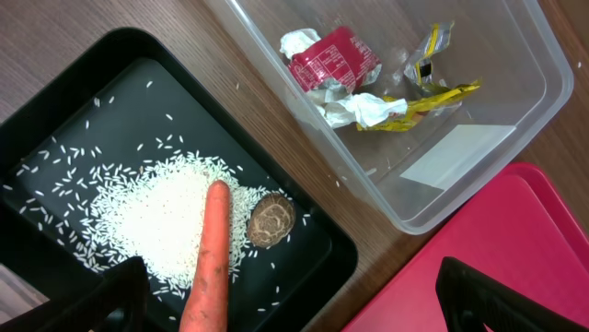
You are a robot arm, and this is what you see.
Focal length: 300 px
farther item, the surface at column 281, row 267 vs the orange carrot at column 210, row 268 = surface at column 281, row 267
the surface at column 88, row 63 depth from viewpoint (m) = 0.214
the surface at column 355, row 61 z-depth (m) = 0.228
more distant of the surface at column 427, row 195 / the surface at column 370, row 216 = surface at column 370, row 216
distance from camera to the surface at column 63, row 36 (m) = 0.237
